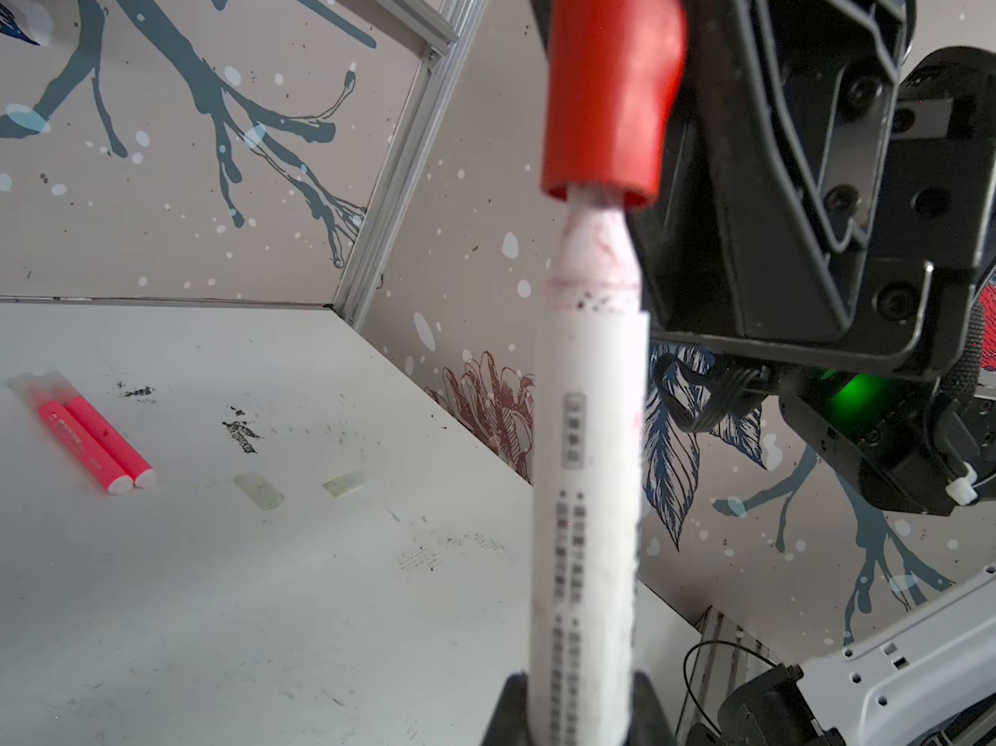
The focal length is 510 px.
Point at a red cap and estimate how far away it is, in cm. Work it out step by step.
Position in the image: (609, 79)
Edges: (550, 79), (679, 86)
Apparent size = √((679 − 550)² + (86 − 79)²) = 129 px
Physical size ≈ 1.6 cm
Depth = focal length × physical size / apparent size = 510 × 1.6 / 129 = 6.3 cm
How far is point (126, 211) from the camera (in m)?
0.55
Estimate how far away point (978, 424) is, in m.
0.22
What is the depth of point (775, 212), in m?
0.08
